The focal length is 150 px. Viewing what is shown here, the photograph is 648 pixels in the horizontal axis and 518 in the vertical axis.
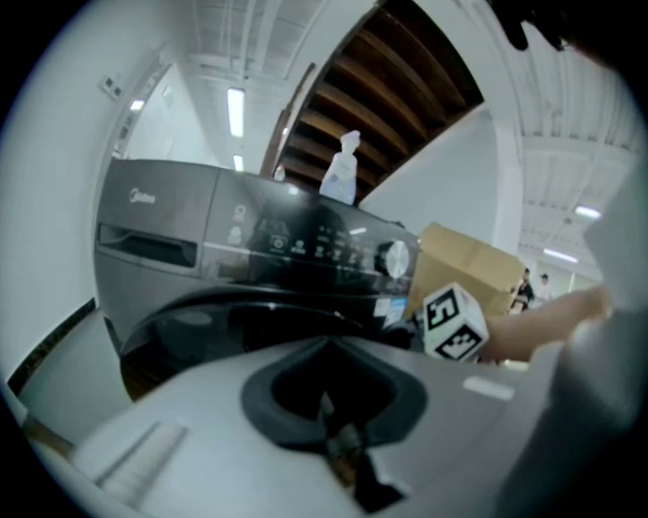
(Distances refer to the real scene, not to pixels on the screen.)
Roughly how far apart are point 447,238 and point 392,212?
3.718 ft

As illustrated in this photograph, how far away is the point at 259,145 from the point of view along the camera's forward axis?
2636mm

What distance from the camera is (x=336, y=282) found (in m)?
0.221

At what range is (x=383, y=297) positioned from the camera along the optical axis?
272 millimetres

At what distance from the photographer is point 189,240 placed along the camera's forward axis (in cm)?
14.3

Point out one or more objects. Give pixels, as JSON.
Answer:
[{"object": "door", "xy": [234, 327]}]

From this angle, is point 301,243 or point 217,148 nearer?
point 301,243

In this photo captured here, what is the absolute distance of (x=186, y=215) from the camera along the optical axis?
13.8 cm

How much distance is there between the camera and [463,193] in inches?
40.57

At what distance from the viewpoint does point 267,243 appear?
0.576 ft

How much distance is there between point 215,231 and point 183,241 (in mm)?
41

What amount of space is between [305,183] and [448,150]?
65.54 inches

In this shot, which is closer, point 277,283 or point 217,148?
point 277,283

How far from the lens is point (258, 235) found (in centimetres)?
17.1

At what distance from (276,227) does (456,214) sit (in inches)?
62.25

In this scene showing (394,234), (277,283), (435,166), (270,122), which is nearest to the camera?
(277,283)

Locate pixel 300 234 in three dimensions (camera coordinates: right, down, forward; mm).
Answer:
(-29, -30, 188)

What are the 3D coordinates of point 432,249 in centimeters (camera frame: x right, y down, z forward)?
(54.7, -5.1, 68.0)
